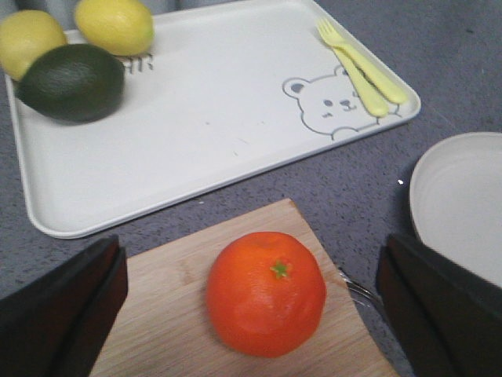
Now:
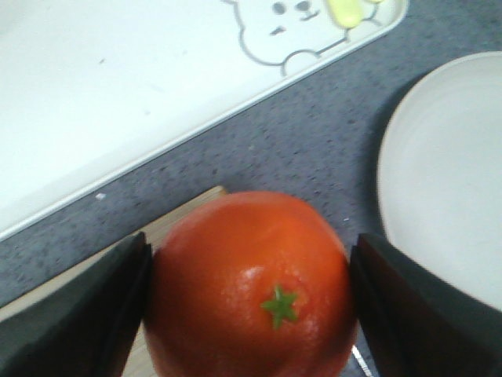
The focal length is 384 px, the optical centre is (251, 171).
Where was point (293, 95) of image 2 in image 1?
[340, 154]
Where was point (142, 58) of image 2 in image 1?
[234, 123]
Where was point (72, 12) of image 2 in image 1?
[190, 96]
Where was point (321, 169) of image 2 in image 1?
[363, 202]
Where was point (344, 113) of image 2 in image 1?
[379, 168]
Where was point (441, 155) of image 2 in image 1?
[458, 201]
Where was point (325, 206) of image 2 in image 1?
[369, 227]
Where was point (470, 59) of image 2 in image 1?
[471, 134]
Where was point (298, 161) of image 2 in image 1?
[345, 195]
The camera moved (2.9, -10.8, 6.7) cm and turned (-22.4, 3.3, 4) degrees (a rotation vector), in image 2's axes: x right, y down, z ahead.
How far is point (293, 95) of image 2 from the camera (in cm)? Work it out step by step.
In image 1: (340, 154)
Lens distortion: small
With the camera's turn undone = (340, 154) rotated by (22.4, -3.3, -4) degrees = (318, -13)
Disparity in y = -13 - 95 = -108 px
Pixels from centre = -13 - 171 = -184 px
Depth = (focal length * move down - pixels from centre * move ahead) / disparity = (384 * (-10.8) - (-184) * 6.7) / (-108) = (-4147.2 - (-1232.8)) / (-108) = -2914.4 / (-108) = 27.0 cm
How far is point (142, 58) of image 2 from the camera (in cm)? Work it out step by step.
In image 1: (234, 123)
Lens distortion: small
With the camera's turn undone = (234, 123) rotated by (22.4, -3.3, -4) degrees = (198, -45)
Disparity in y = -45 - 58 = -103 px
Pixels from centre = -45 - 171 = -216 px
Depth = (focal length * move down - pixels from centre * move ahead) / disparity = (384 * (-10.8) - (-216) * 6.7) / (-103) = (-4147.2 - (-1447.2)) / (-103) = -2700 / (-103) = 26.2 cm
